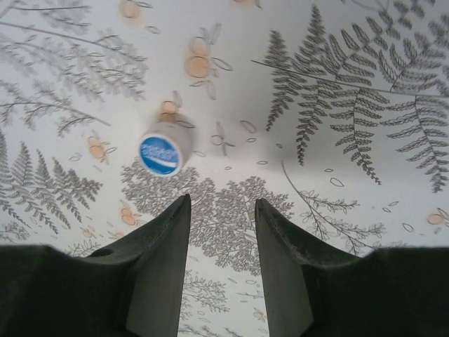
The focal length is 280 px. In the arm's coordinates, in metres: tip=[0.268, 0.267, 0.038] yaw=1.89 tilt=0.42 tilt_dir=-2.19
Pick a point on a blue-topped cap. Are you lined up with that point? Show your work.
Blue-topped cap: at (164, 149)
Going straight down, the gripper lands at: (234, 177)
Gap right in the image ~ -0.037 m
Gap up in the image ~ 0.022 m
Image right, in the arm's axes = (cos(yaw), sin(yaw)) = (cos(1.89), sin(1.89)) = (-0.314, 0.949)
Image up, in the arm's axes = (-sin(yaw), cos(yaw)) = (-0.949, -0.314)
Move = gap right * image right + gap up * image up = -0.037 * (-0.314, 0.949) + 0.022 * (-0.949, -0.314) = (-0.009, -0.042) m
Target = tip + move = (0.268, 0.267) + (-0.009, -0.042) = (0.259, 0.225) m
Distance to move = sqrt((-0.009)**2 + (-0.042)**2) = 0.043 m
Lined up (within 0.02 m)? 0.043 >= 0.02, so no
